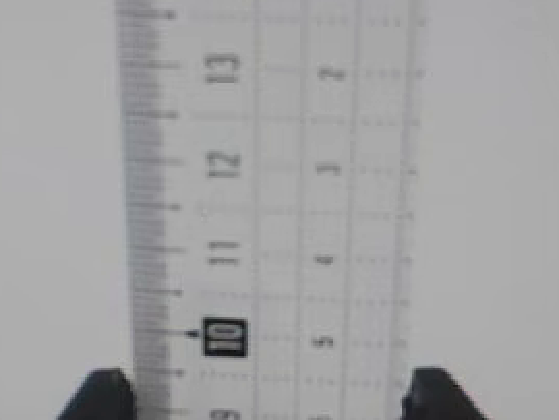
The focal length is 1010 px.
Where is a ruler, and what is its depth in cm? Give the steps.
Location: (268, 203)
Edges: (129, 256), (408, 249)
Size in the image = √((408 - 129)² + (256 - 249)²) = 279 px
True size ≈ 3.0 cm
Depth = focal length × true size / size in the image = 1010 × 3.0 / 279 = 10.9 cm
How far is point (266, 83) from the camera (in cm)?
10.0
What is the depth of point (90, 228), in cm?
48.6
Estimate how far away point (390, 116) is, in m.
0.101
